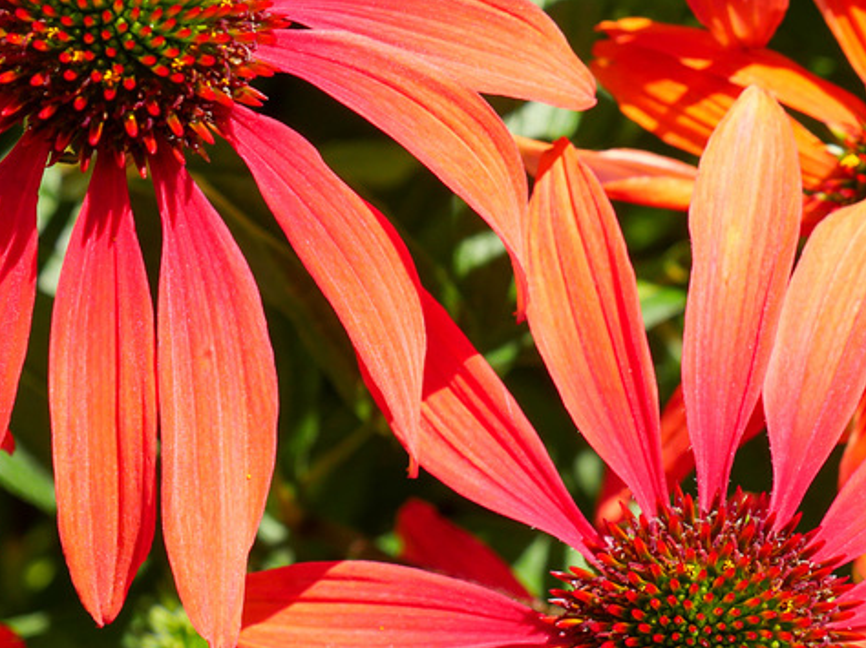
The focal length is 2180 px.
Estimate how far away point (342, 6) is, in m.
0.198
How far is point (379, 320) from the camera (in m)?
0.190
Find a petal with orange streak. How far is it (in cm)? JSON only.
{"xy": [103, 398], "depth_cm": 19.0}
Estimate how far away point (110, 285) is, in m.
0.193
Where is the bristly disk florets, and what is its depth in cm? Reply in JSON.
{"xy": [117, 10], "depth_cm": 18.9}
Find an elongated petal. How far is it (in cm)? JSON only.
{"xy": [211, 407], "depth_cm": 18.9}
